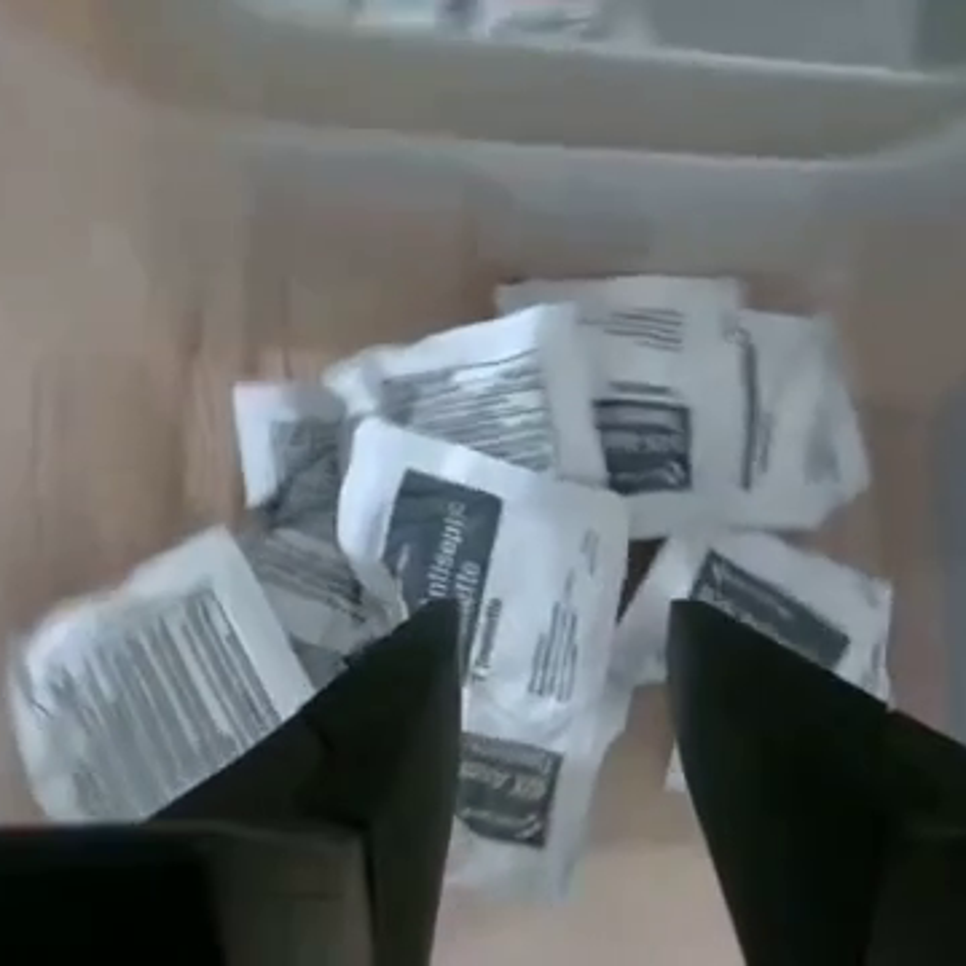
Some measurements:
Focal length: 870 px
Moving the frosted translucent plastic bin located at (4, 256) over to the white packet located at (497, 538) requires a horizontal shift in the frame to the right.
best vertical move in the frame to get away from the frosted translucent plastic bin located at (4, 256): down
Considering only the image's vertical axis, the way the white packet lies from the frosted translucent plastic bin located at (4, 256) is down.
